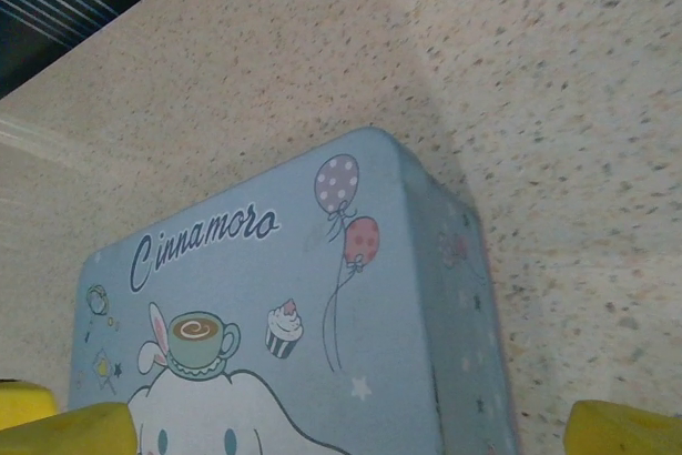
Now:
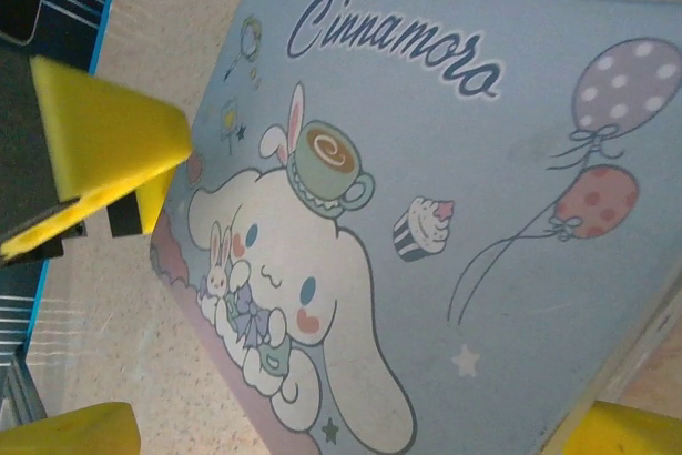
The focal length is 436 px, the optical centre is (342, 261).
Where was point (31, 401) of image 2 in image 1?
out of view
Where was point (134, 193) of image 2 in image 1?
out of view
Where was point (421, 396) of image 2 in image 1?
moved
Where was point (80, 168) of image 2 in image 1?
out of view
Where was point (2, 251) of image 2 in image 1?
out of view
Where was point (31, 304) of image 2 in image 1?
out of view
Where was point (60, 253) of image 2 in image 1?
out of view
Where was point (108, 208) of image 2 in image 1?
out of view
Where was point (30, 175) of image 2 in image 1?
out of view
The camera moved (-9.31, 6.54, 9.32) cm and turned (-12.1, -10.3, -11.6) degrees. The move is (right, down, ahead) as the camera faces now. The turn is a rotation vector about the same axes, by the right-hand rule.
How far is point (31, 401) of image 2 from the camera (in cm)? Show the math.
Same point in image 1: out of view, so can't triangulate
Depth by eye ~ 56.8 cm
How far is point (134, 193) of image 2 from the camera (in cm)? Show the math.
Same point in image 1: out of view, so can't triangulate
Depth by eye ~ 20.7 cm
